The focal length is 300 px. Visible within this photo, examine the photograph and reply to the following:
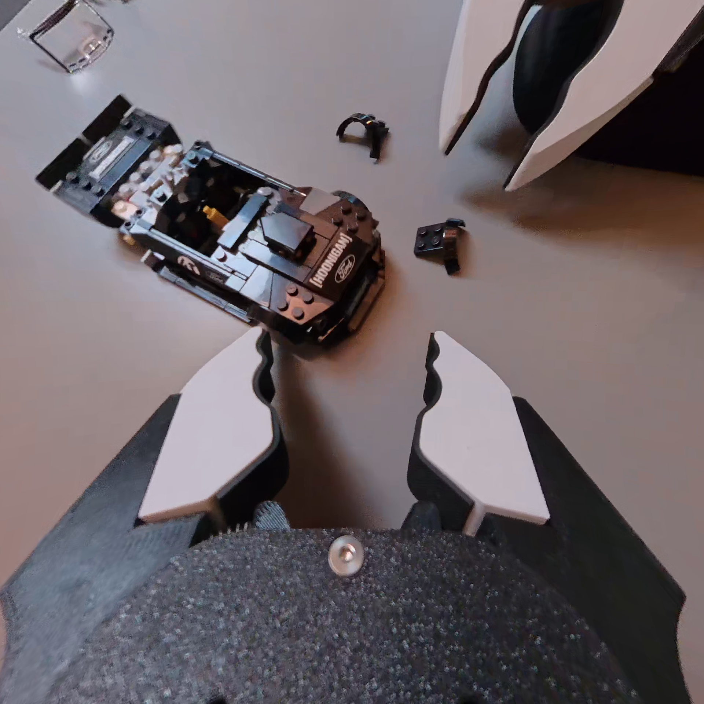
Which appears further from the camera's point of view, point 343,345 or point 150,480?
point 343,345

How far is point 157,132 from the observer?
0.501 ft

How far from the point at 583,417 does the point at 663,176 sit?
155 mm

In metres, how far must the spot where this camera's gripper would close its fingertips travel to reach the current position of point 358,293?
0.021

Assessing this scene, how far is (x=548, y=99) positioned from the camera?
17.1cm

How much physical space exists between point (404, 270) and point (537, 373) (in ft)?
0.278

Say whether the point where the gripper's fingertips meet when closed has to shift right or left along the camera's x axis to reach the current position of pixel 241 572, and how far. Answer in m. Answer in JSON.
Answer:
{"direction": "left", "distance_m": 0.016}

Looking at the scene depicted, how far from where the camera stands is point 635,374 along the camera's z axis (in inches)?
5.66

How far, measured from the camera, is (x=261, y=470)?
68 millimetres

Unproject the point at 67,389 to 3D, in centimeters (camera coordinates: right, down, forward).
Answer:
(-14.3, 1.9, 14.8)

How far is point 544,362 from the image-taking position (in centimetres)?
14.7

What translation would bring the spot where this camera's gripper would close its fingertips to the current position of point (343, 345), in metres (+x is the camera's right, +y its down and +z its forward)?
(-0.003, 0.006, 0.008)

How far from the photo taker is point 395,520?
130mm

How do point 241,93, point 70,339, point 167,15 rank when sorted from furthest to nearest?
point 167,15 > point 241,93 > point 70,339

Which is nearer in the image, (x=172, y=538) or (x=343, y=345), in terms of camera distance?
(x=172, y=538)

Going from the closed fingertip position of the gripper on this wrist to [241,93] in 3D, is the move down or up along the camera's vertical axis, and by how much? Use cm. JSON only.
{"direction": "up", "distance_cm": 16.4}

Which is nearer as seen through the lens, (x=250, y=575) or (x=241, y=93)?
(x=250, y=575)

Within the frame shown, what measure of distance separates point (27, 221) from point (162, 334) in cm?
11.6

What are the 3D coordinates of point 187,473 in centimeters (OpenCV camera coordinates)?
(-3.6, 2.7, 6.5)

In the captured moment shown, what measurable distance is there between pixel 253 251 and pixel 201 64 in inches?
7.09

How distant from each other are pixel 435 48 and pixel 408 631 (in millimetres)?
302

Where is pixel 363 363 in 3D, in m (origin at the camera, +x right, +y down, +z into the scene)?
(0.006, 0.006, 0.149)

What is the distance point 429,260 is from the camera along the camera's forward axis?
0.163 meters

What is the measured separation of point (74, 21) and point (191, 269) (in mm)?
248

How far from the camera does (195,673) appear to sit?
0.123ft

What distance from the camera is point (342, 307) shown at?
14.2cm

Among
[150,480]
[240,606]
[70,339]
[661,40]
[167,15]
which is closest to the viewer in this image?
[240,606]
